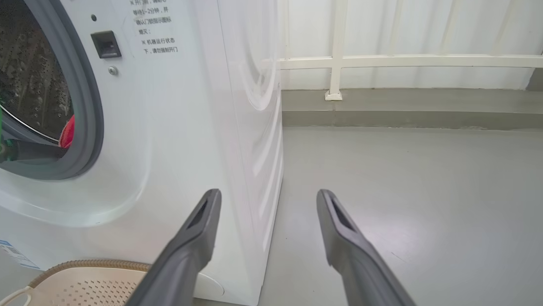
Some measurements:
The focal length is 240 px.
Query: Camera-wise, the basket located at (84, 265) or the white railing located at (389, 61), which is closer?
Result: the basket
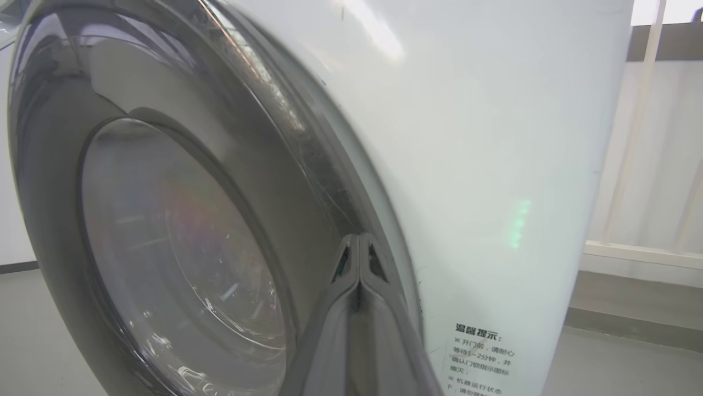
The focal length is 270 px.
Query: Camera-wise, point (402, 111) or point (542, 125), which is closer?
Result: point (542, 125)
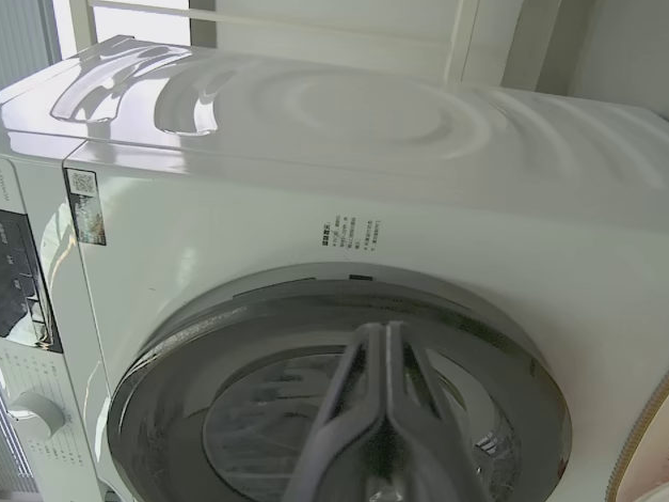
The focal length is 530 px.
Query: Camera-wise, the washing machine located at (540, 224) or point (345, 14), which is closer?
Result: the washing machine located at (540, 224)
